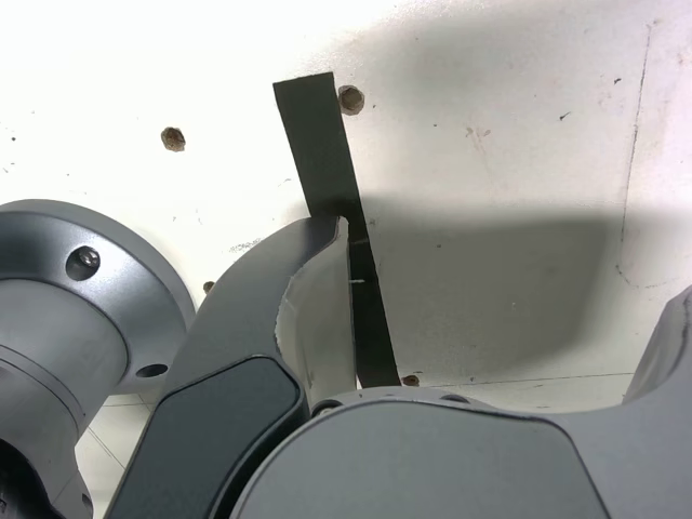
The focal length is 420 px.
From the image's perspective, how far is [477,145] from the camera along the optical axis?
141 mm

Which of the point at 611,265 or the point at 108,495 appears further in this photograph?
the point at 108,495

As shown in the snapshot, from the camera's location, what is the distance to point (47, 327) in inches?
5.89

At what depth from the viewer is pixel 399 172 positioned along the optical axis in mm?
148

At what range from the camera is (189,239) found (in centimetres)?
17.1

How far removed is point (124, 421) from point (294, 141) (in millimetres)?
205

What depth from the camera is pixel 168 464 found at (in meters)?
0.060

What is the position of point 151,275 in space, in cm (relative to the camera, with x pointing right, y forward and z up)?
(-7.8, 17.1, -0.6)

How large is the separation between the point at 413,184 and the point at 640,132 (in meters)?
0.073

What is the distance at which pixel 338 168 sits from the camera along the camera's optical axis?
14.9 cm

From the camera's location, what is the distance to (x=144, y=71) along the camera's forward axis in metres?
0.136

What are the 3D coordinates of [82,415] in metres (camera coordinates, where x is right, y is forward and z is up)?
(-0.096, 0.154, -0.057)

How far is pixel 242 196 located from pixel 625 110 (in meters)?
0.131

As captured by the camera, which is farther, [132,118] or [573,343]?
[573,343]

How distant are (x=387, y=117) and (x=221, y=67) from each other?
2.19 inches

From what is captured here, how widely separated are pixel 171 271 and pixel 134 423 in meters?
0.126

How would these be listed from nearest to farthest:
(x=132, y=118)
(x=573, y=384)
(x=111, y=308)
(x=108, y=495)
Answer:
(x=132, y=118) → (x=111, y=308) → (x=573, y=384) → (x=108, y=495)

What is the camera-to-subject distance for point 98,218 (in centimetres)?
16.6

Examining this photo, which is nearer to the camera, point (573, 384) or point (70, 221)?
point (70, 221)

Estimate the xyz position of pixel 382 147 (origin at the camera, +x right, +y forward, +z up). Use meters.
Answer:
(0.013, 0.144, 0.038)

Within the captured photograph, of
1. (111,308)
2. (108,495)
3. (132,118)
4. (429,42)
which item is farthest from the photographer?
(108,495)

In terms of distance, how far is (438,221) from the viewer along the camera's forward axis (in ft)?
0.516
